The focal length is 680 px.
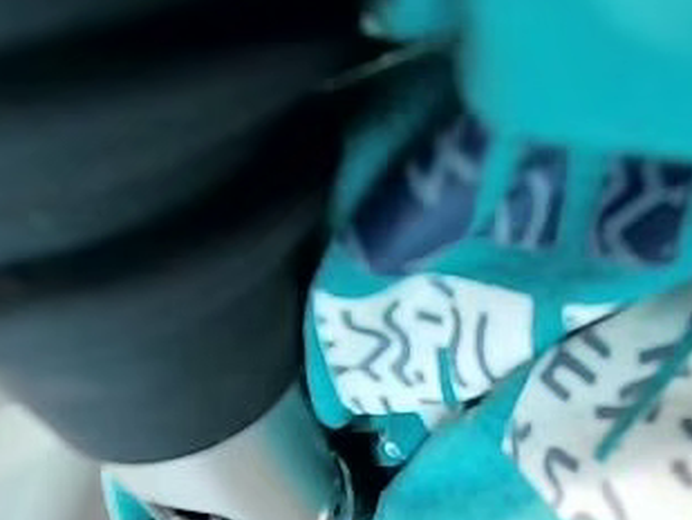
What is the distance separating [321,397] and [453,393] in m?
0.020

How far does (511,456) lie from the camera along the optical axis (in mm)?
64

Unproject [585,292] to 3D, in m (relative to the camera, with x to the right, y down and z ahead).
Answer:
(0.020, 0.003, 0.056)

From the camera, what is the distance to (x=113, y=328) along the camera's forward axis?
0.071 meters

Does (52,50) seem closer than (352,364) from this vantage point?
Yes

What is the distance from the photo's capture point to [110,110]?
59mm

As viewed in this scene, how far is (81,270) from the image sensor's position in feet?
0.226

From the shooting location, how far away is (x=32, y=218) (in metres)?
0.065

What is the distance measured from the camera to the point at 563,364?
0.062 m

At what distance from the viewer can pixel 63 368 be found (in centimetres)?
7.5

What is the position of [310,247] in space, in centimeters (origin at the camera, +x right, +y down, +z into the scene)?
(-0.4, -0.1, 8.0)

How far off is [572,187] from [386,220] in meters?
0.019

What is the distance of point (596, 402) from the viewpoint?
58mm

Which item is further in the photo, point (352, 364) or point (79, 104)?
point (352, 364)

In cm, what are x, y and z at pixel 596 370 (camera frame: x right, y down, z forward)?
(2.3, 1.0, 5.9)

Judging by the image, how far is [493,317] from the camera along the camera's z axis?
6.7 centimetres

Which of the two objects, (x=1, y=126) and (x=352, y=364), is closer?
(x=1, y=126)

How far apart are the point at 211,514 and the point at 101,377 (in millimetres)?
33

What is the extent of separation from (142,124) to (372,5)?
0.023m

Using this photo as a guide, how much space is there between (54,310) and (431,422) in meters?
0.041

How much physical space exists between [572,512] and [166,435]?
0.051 meters
